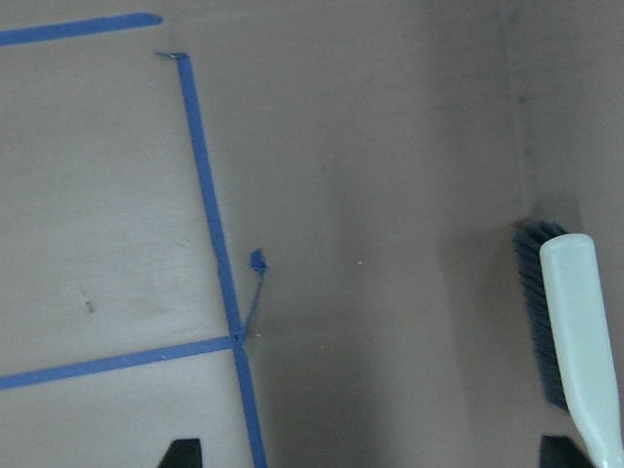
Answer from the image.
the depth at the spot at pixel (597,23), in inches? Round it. 16 inches
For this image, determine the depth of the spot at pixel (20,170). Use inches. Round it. 16 inches
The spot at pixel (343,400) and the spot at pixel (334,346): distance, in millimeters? 44 millimeters
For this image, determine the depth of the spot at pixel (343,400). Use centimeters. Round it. 43 centimeters
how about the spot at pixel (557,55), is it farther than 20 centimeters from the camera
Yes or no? yes
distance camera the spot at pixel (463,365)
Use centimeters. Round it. 43 centimeters
